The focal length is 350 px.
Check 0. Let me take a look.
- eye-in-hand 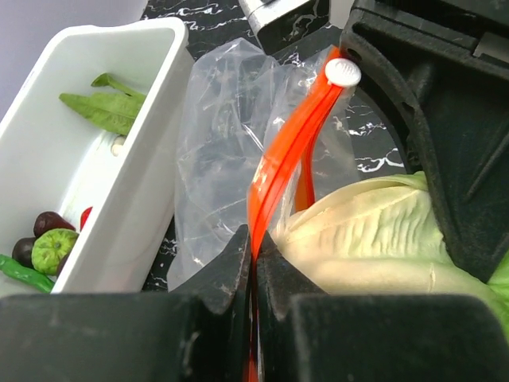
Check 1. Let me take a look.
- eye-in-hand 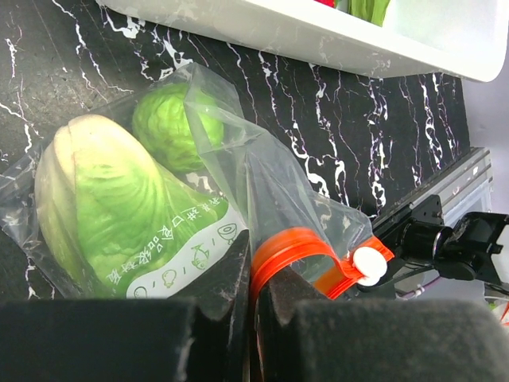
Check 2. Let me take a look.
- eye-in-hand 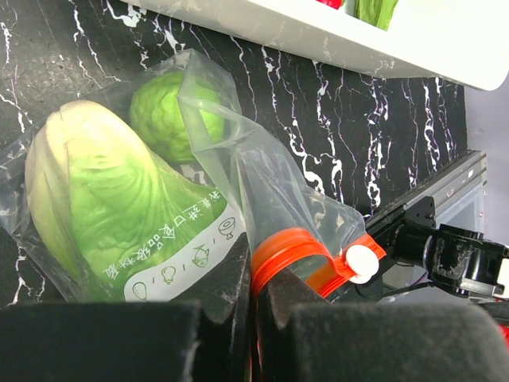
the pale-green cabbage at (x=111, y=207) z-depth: 7.5 inches
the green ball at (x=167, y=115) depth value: 9.9 inches
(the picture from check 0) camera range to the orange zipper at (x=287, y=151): 5.6 inches
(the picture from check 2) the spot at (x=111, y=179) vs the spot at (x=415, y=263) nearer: The spot at (x=111, y=179)
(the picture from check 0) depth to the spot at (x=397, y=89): 5.5 inches
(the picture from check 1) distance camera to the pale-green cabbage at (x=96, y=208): 8.2 inches
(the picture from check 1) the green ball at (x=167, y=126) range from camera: 10.6 inches
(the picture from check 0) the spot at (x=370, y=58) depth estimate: 5.4 inches
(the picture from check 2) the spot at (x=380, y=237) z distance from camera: 19.8 inches
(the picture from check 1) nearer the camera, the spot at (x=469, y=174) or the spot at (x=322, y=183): The spot at (x=322, y=183)
